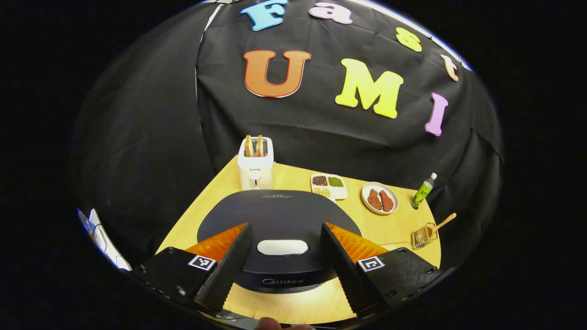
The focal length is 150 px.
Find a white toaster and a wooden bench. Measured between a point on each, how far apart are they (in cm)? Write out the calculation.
White toaster: pixel (255, 165), depth ~ 43.1 cm
Wooden bench: pixel (389, 227), depth ~ 43.3 cm
Difference in the image plane ~ 56.1 cm
Depth difference = 43.3 - 43.1 = 0.2 cm
Distance = sqrt(difference in the image plane**2 + depth difference**2) = sqrt(56.1**2 + 0.2**2) = 56.1 cm
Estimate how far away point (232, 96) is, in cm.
61.3
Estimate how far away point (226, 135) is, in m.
0.753
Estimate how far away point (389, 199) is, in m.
0.530
